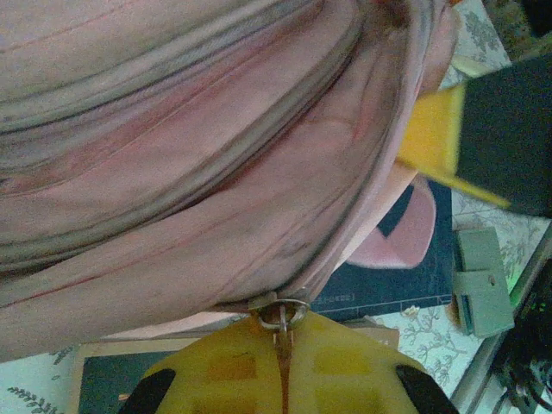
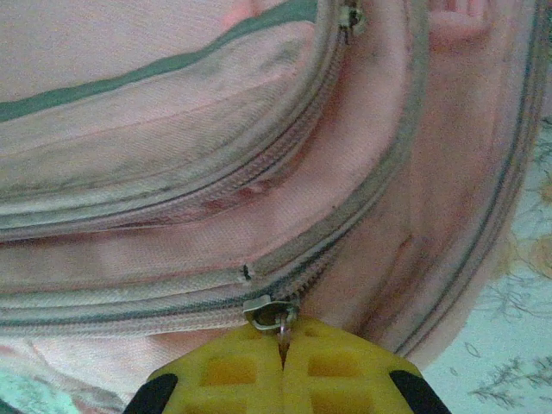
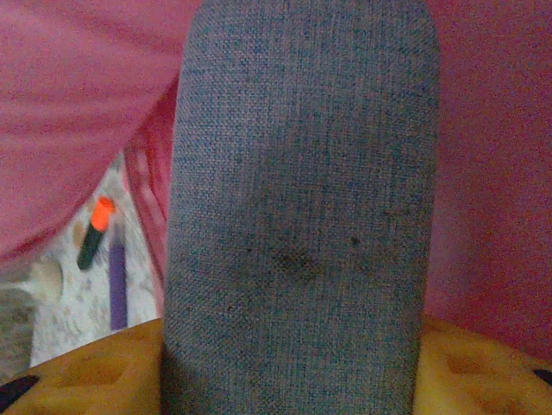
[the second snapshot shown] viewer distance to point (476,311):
202 millimeters
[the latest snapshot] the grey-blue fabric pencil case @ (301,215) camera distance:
64 millimeters
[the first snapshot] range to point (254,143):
146 millimeters
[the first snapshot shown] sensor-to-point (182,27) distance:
157 millimeters
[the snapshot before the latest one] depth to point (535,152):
196 millimeters
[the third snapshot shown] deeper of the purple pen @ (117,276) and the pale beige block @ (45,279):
the pale beige block
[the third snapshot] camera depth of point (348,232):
64 millimeters
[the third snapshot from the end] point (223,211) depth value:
126 millimeters
